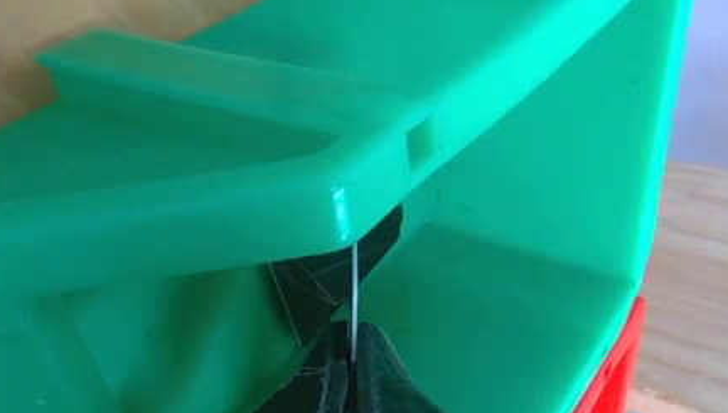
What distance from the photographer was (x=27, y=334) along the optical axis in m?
0.087

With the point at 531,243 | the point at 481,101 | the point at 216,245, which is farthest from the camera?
the point at 531,243

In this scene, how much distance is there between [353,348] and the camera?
4.94 inches

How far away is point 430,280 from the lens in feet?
0.764

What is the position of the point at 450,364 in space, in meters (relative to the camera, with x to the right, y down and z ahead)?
(0.024, 0.045, 0.203)

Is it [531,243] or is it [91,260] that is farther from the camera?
[531,243]

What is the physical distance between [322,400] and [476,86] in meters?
0.048

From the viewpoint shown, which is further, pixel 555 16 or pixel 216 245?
pixel 555 16

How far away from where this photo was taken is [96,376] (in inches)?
3.90

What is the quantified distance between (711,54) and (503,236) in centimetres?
26.2

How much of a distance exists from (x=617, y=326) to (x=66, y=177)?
0.164m

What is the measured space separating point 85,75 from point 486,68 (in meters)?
0.065

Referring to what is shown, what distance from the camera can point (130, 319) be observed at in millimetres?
158

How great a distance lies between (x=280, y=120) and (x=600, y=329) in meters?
0.147

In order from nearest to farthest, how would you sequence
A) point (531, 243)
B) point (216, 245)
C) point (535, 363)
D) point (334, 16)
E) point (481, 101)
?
point (216, 245), point (481, 101), point (334, 16), point (535, 363), point (531, 243)

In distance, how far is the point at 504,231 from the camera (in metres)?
0.240

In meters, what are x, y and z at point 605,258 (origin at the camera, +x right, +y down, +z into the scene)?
(0.074, 0.016, 0.225)

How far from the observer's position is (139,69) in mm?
115

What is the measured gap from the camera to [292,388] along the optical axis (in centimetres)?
10.4

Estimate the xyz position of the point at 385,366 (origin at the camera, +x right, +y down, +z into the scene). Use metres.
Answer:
(0.003, 0.025, 0.113)

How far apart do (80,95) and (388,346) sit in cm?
6.8

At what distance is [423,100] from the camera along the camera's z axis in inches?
3.68

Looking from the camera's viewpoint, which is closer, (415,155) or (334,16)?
(415,155)
